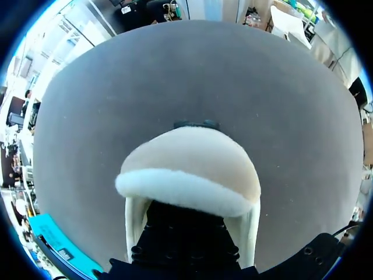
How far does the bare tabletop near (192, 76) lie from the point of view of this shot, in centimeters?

About 15.5 cm.

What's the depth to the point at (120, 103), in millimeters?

Somewhere near 166 mm.

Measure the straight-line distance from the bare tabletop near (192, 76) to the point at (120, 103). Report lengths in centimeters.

Straight line: 11.6 cm.

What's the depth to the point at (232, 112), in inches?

Somewhere near 5.6 in.

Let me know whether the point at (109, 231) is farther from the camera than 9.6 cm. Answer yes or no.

Yes

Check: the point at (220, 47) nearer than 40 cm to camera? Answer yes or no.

Yes

